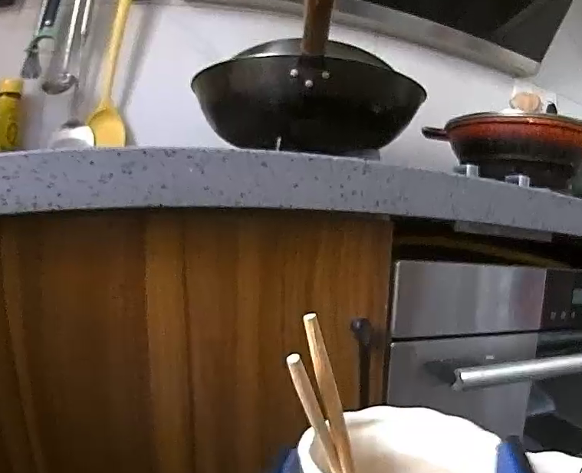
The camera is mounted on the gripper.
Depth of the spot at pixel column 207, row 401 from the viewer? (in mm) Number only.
379

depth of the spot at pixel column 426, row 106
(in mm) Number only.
1080

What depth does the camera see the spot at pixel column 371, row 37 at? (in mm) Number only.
1032

